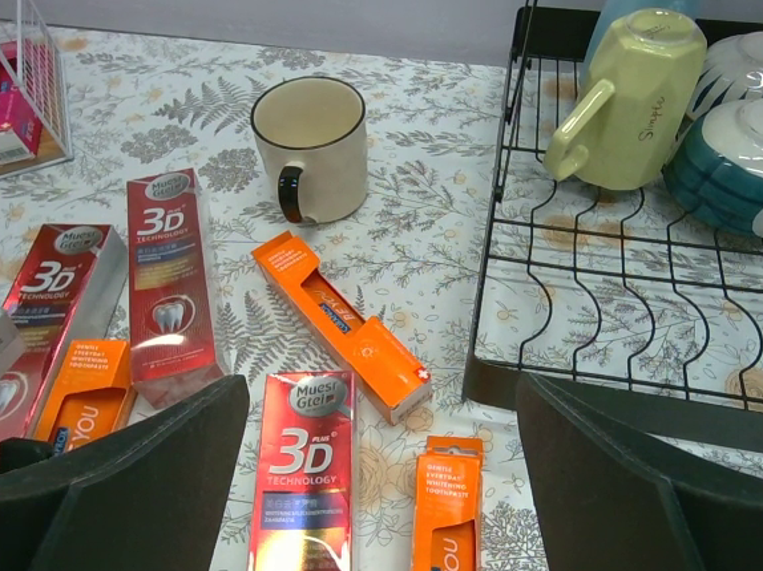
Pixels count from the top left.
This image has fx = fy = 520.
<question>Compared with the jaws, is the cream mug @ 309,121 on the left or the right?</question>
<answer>left</answer>
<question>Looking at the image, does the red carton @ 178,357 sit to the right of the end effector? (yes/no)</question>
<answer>no</answer>
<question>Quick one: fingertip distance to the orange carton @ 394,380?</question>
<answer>183 mm</answer>
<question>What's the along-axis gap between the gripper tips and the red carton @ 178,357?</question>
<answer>118 mm</answer>
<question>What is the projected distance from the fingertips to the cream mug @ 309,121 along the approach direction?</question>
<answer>322 mm</answer>
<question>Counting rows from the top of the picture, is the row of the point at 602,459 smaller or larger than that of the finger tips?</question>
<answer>larger</answer>
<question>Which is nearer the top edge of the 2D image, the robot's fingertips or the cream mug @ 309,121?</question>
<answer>the cream mug @ 309,121</answer>
